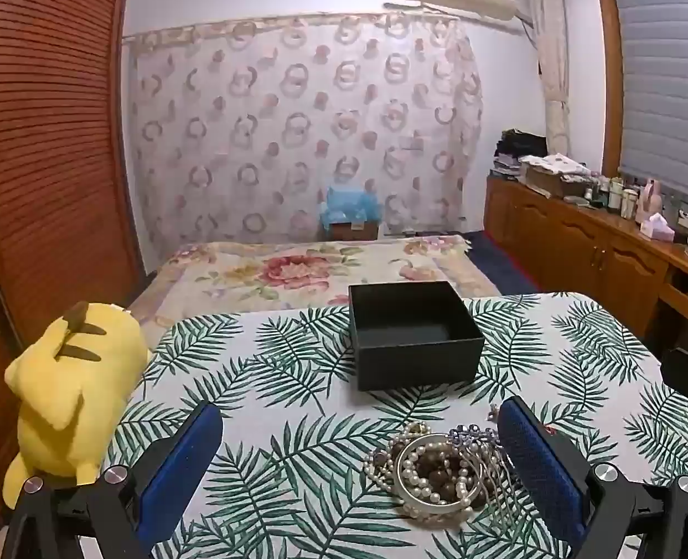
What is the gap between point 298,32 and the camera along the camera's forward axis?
171.0 centimetres

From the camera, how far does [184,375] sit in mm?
358

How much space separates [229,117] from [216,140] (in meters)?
0.17

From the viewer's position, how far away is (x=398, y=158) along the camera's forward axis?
2.13 meters

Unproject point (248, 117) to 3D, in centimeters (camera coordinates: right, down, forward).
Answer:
(-60.2, -102.1, 190.1)

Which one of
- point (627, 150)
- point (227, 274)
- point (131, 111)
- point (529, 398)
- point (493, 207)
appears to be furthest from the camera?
point (493, 207)

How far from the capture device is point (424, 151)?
6.913ft

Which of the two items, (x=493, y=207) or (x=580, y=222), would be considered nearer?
(x=580, y=222)

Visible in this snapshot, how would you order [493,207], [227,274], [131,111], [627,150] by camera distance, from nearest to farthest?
[227,274] < [627,150] < [131,111] < [493,207]

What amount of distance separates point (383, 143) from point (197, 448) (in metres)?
2.23

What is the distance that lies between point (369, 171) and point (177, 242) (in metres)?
1.38

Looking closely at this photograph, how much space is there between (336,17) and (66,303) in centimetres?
209.3

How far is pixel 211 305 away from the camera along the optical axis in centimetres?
105.1

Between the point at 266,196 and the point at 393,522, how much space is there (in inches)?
83.65

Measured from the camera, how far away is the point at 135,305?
0.99 meters

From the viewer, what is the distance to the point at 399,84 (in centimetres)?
192.0

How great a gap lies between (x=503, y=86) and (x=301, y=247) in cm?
185.9

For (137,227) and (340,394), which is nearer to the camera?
(340,394)

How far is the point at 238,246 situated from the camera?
1495mm

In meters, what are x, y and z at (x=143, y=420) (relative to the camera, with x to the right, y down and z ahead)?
(-0.213, 0.143, 0.289)

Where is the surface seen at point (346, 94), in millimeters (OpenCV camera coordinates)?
(6, -1171, 1932)

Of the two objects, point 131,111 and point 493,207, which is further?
point 493,207

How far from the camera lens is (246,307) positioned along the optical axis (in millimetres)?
1051
